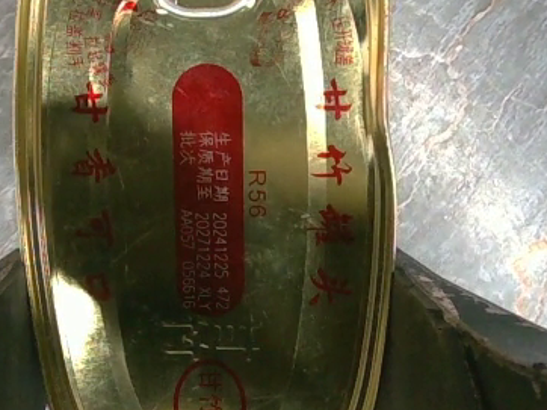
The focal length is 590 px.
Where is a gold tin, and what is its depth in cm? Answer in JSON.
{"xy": [206, 192], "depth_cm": 11.2}
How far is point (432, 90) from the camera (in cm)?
16.1
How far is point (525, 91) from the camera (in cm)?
16.0
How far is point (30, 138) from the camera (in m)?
0.111
